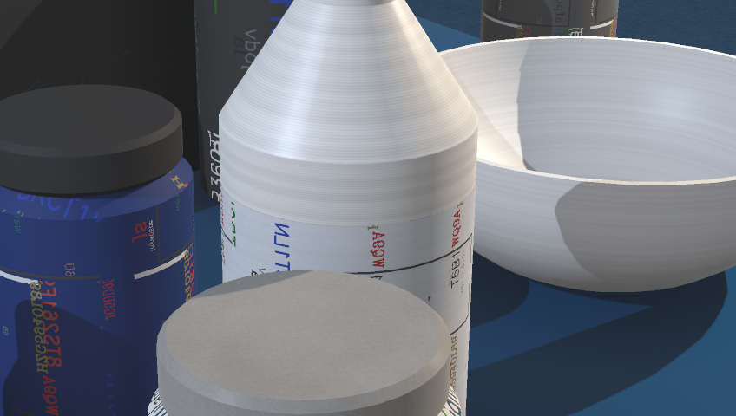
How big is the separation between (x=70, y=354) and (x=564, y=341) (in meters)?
0.181

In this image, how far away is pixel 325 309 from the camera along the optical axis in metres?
0.332

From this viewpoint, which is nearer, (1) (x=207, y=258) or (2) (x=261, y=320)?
(2) (x=261, y=320)

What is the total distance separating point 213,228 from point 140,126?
0.182 meters

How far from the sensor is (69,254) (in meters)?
0.420

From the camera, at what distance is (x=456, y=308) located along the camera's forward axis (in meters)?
0.390

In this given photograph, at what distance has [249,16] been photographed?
577mm

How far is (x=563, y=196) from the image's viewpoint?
0.495 m

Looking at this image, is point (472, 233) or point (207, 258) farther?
point (207, 258)

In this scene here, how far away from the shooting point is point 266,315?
0.329 m

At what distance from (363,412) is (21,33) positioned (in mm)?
311

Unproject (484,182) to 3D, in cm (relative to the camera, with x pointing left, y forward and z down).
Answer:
(-4.0, 50.7, -0.9)

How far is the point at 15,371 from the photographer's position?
0.441 meters

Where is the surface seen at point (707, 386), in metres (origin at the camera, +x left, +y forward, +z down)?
(-0.114, 0.493, 0.060)

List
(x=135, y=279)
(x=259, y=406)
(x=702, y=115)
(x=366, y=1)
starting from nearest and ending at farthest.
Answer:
(x=259, y=406), (x=366, y=1), (x=135, y=279), (x=702, y=115)

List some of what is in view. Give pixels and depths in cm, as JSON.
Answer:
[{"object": "jar", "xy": [90, 247], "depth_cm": 42.0}]

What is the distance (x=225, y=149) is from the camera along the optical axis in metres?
0.378

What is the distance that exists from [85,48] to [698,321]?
0.262 meters
